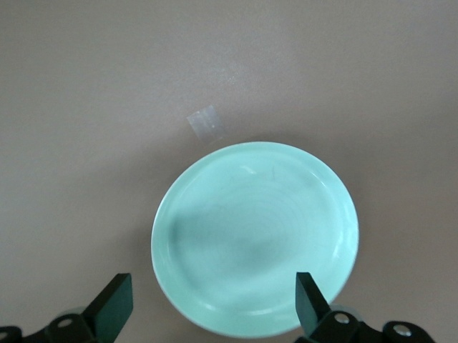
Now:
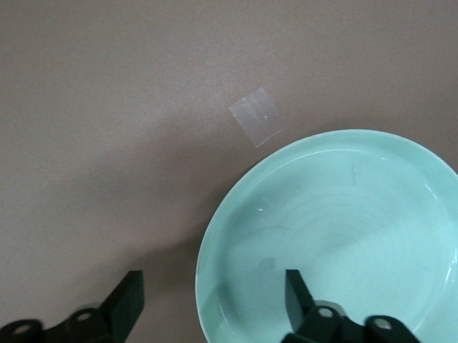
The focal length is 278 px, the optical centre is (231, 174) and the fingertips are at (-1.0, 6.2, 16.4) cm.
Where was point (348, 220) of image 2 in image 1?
[267, 205]
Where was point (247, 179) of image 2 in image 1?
[194, 168]
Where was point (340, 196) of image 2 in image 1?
[263, 187]
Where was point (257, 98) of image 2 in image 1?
[207, 113]
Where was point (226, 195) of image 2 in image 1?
[177, 178]
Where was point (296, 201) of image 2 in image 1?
[230, 188]
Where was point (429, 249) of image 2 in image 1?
[324, 231]
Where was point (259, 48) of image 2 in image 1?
[212, 77]
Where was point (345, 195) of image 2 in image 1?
[266, 187]
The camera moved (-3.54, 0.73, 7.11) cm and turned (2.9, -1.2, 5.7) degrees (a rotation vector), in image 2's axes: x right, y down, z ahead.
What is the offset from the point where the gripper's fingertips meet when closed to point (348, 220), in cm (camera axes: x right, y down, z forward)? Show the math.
Same point in image 1: (267, 205)
Lens distortion: small
Corrected for the turn = (267, 205) rotated by (-2.9, 1.2, -5.7) degrees = (277, 215)
Parallax in x = 277 - 348 = -71 px
Pixels from centre = 277 - 231 = 46 px
Depth = (focal length * move right - pixels from centre * move ahead) / parallax = (278 * (-3.54) - 46 * 7.11) / (-71) = (-984.12 - 327.06) / (-71) = -1311.18 / (-71) = 18.5 cm
Right of the camera = (x - centre x) * depth / focal length = (348 - 231) * 18.5 / 278 = 7.8 cm
Down from the camera = (y - centre y) * depth / focal length = (220 - 174) * 18.5 / 278 = 3.1 cm
Offset = (right, down, depth) - fingertips = (7.8, 3.1, 18.5) - (-1.0, 6.2, 16.4) = (8.8, -3.1, 2.1) cm
Would the fingertips close on that exact spot? no
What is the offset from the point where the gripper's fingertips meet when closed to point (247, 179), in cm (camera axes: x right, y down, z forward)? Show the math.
Same point in image 1: (194, 168)
Lens distortion: small
Corrected for the turn = (194, 168) rotated by (-2.9, 1.2, -5.7) degrees = (200, 185)
Parallax in x = 200 - 247 = -47 px
Pixels from centre = 200 - 231 = -31 px
Depth = (focal length * move right - pixels from centre * move ahead) / parallax = (278 * (-3.54) - (-31) * 7.11) / (-47) = (-984.12 - (-220.41)) / (-47) = -763.71 / (-47) = 16.2 cm
Right of the camera = (x - centre x) * depth / focal length = (247 - 231) * 16.2 / 278 = 0.9 cm
Down from the camera = (y - centre y) * depth / focal length = (179 - 174) * 16.2 / 278 = 0.3 cm
Offset = (right, down, depth) - fingertips = (0.9, 0.3, 16.2) - (-1.0, 6.2, 16.4) = (1.9, -5.9, -0.2) cm
Would the fingertips close on that exact spot? no
